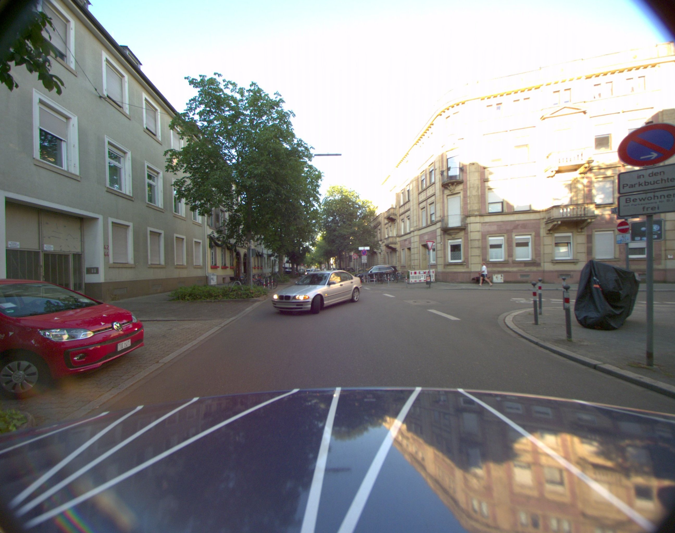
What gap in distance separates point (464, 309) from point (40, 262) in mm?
15605

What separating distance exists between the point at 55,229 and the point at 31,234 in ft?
2.66

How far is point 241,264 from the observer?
100.0 ft

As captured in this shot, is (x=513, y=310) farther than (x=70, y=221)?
No

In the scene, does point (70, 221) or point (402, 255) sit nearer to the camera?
point (70, 221)

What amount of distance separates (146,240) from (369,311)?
13.0 m

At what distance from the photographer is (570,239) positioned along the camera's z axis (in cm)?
1616

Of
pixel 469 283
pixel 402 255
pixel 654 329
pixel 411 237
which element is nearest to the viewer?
pixel 654 329

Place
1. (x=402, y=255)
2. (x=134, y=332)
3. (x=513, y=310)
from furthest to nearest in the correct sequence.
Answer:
(x=402, y=255) → (x=513, y=310) → (x=134, y=332)

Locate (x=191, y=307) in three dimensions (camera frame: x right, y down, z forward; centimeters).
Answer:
(-640, 168, 1031)

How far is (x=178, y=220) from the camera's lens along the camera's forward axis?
16.3 meters

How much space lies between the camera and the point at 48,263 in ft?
29.1

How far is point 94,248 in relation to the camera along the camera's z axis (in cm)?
1020

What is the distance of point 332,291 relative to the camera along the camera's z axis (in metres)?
8.64

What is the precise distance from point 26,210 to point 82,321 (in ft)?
28.2

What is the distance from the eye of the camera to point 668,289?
1341 cm

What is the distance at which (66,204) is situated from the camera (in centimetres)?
896

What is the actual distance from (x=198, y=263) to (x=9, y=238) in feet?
37.8

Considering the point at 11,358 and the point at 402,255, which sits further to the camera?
the point at 402,255

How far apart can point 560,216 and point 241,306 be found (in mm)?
19938

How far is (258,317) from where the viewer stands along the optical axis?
8318 millimetres

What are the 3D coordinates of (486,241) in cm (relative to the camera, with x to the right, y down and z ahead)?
(1095, -204, 1761)

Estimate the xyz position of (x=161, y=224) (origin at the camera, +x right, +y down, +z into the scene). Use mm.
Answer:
(-10835, -2703, 14489)
